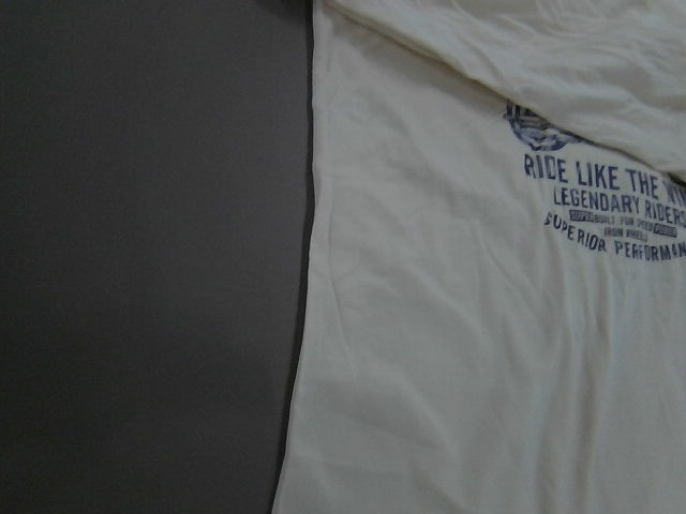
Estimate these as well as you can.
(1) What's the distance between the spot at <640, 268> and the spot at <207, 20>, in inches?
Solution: 11.9 in
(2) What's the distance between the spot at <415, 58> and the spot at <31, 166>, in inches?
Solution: 8.4 in
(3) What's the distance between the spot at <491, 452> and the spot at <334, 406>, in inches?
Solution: 3.5 in
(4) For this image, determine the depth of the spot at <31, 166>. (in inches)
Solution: 8.8 in
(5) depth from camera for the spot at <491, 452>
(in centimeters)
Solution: 26.0 cm
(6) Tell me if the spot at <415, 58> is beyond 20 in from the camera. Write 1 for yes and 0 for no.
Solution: 0
